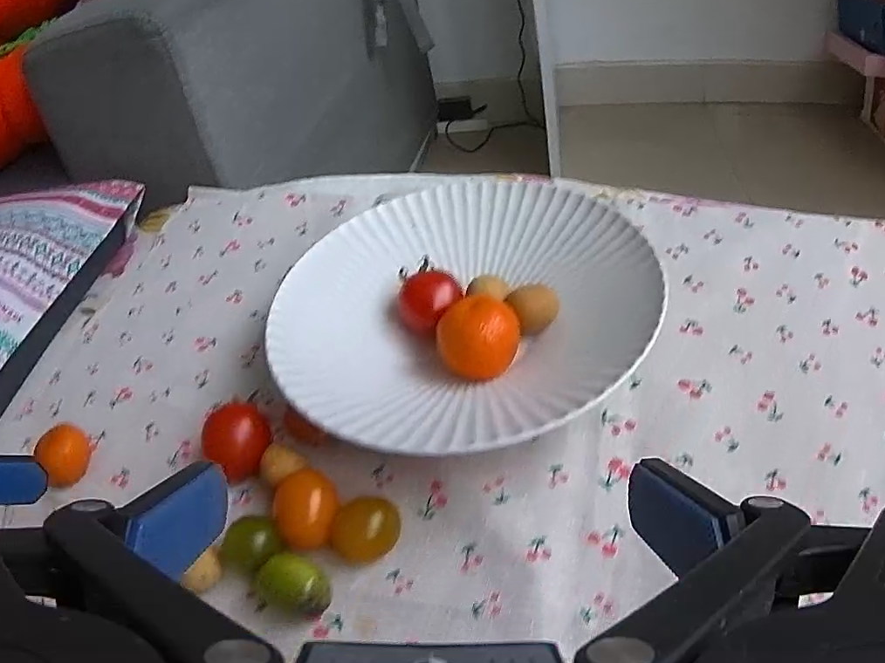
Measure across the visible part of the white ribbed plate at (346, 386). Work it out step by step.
True span ≈ 20.8 cm
Edge pixels: (267, 317), (662, 317)
Span in the image = 662 − 267 = 395 px
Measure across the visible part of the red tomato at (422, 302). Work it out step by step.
True span ≈ 3.8 cm
Edge pixels: (405, 327), (445, 272)
Span in the image = √((445 − 405)² + (327 − 272)²) = 68 px
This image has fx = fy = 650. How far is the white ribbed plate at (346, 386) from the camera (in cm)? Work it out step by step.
Depth = focal length × true span ÷ span in the image = 650 × 20.8 ÷ 395 = 34.2 cm
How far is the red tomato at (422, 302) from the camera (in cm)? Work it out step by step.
Depth = focal length × true span ÷ span in the image = 650 × 3.8 ÷ 68 = 36.3 cm
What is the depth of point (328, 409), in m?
0.300
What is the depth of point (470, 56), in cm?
127.7
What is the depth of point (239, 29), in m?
0.557
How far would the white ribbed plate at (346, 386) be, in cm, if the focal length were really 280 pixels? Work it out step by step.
Depth = focal length × true span ÷ span in the image = 280 × 20.8 ÷ 395 = 14.7 cm
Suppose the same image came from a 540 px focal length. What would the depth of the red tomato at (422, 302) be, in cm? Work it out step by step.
Depth = focal length × true span ÷ span in the image = 540 × 3.8 ÷ 68 = 30.2 cm
